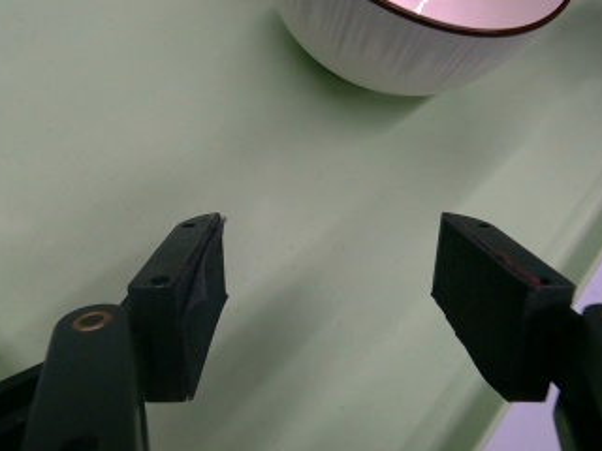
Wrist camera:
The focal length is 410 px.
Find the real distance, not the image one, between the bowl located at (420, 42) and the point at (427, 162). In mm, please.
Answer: Straight line: 71 millimeters.
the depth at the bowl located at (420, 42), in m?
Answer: 0.126 meters or so.
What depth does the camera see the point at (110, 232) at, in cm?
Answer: That's 14.4 centimeters.
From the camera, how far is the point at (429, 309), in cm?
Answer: Around 16.3 centimeters.
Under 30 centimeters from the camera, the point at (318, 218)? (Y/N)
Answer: Y.
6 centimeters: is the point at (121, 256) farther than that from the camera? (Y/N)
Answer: Y.
